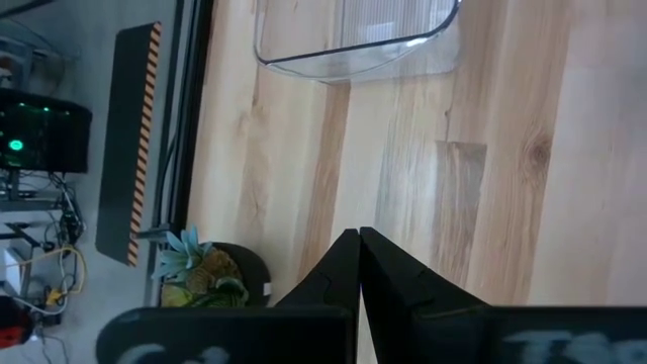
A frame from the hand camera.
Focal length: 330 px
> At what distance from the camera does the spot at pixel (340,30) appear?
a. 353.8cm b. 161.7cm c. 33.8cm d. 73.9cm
c
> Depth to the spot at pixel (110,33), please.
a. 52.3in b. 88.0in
b
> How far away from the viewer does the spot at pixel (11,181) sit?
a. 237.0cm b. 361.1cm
a
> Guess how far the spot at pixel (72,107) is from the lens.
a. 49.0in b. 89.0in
b
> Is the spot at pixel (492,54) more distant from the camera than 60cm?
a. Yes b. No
b
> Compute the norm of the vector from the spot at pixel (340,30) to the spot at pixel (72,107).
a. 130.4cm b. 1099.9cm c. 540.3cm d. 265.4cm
d
